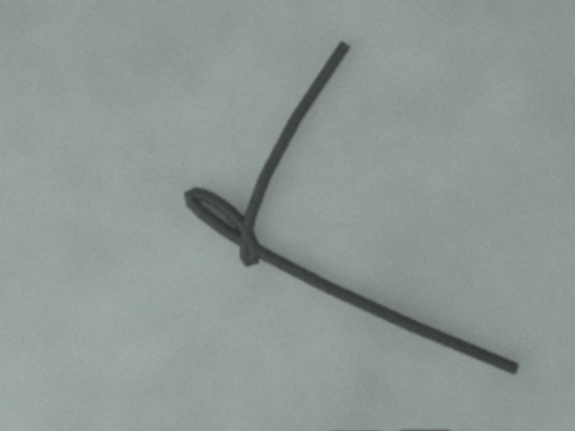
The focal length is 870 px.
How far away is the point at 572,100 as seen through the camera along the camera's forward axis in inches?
14.76

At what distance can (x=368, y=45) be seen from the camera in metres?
0.378

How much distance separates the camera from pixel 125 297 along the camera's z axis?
1.272 ft

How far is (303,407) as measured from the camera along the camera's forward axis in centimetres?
38.7

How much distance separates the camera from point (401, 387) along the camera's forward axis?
1.262ft
